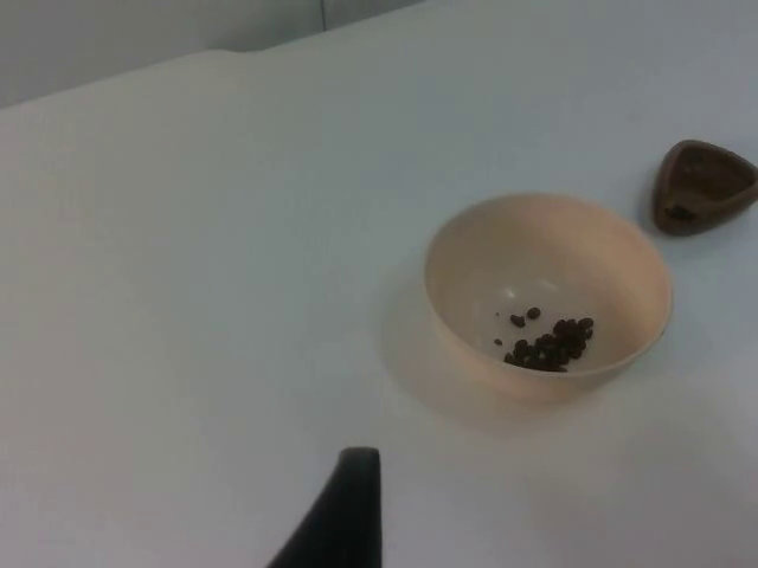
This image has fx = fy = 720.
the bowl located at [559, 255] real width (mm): 142
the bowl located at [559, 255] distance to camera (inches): 19.4
